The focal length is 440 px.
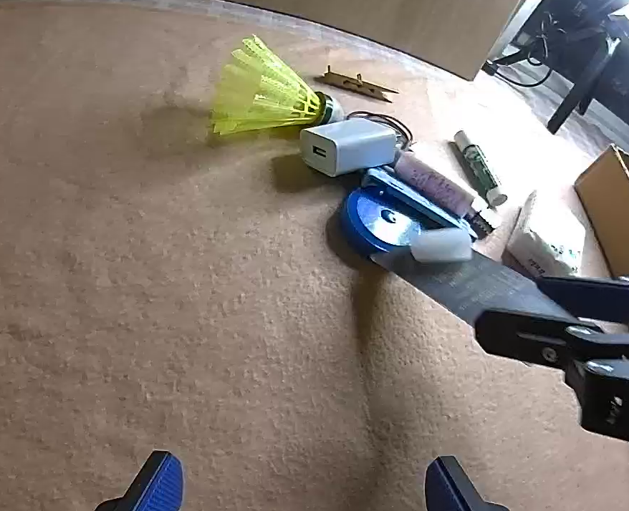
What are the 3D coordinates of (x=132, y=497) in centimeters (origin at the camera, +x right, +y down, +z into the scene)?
(-4.1, 5.2, 8.1)

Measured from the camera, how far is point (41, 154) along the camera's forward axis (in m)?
0.210

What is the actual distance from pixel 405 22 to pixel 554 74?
0.318m

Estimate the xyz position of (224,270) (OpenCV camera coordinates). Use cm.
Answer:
(-4.2, 0.7, 20.5)

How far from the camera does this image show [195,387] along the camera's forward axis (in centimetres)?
16.9

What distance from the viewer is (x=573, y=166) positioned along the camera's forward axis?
42.6cm

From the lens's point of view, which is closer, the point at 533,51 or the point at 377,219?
the point at 377,219

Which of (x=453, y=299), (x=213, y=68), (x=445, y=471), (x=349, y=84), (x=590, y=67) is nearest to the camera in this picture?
(x=445, y=471)

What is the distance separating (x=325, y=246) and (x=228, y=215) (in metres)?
0.054

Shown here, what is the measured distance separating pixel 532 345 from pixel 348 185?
0.511 feet

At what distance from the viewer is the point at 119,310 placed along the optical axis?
177 millimetres

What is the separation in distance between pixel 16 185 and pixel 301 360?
0.177 metres

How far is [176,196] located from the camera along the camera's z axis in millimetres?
221

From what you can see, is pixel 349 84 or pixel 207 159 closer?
pixel 207 159

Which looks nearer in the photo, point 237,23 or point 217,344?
point 217,344

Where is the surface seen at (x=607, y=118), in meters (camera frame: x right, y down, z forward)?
(0.484, -0.255, 0.596)

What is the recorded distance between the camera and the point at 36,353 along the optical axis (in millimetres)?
153

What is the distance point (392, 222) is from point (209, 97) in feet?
0.481

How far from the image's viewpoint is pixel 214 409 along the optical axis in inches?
6.55

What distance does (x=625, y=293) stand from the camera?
0.521 feet

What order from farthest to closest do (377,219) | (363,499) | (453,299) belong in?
(377,219) > (453,299) > (363,499)

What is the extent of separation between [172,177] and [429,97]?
255 mm

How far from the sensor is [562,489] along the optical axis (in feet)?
0.643
